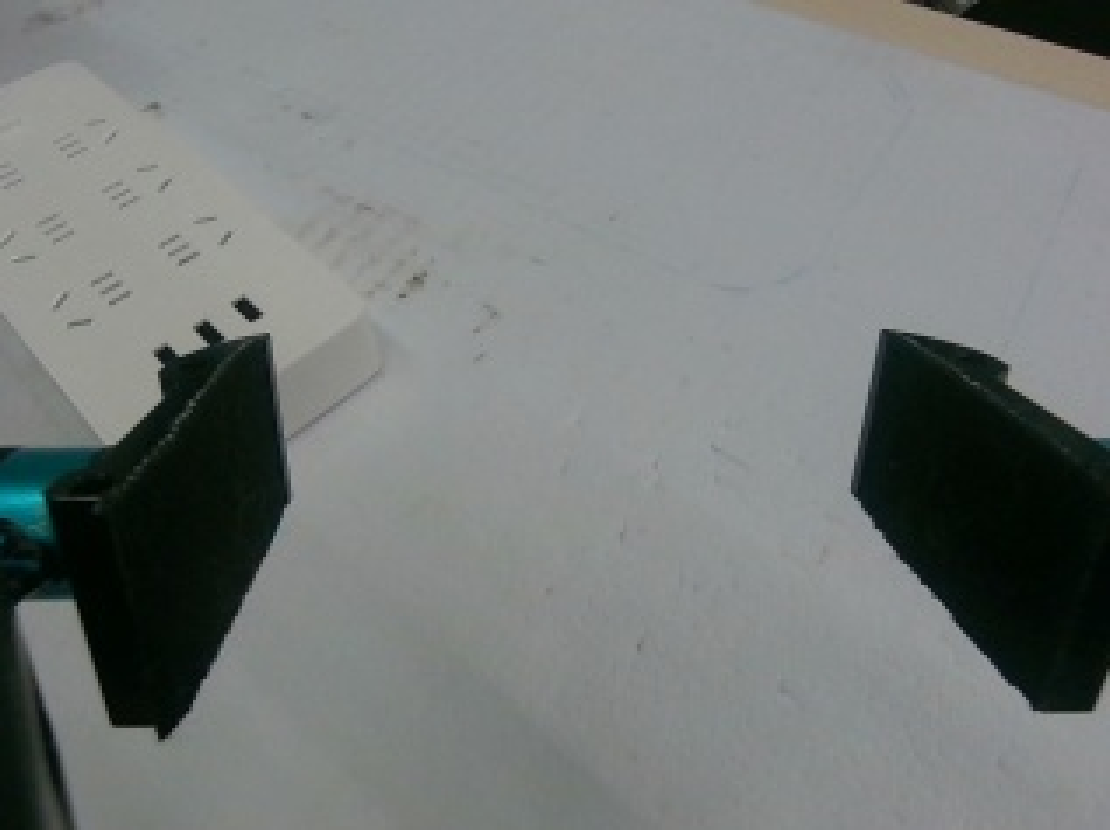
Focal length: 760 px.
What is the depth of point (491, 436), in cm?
24.5
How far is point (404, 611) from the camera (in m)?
0.211
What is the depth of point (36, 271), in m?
0.252
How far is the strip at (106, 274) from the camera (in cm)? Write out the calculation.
True size ~ 8.7 cm
Opposite edges: (21, 342), (222, 184)
Apparent size = sqrt((222 - 21)**2 + (342 - 184)**2) = 256 px
Depth = focal length * true size / apparent size = 760 * 8.7 / 256 = 25.8 cm
